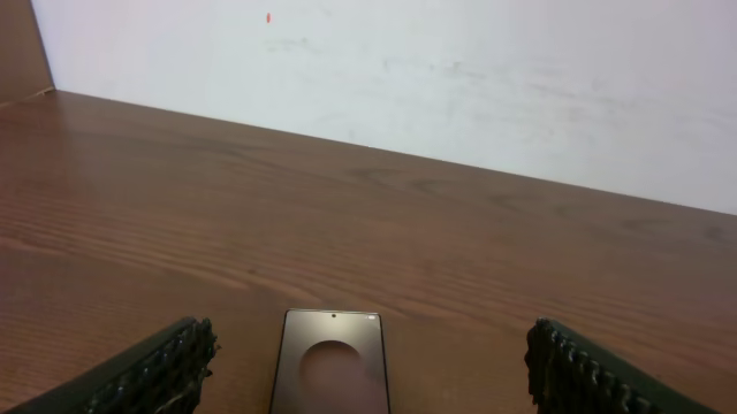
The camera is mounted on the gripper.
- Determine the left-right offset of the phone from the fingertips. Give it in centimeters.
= left 2.9
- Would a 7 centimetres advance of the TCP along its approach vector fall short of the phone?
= Yes
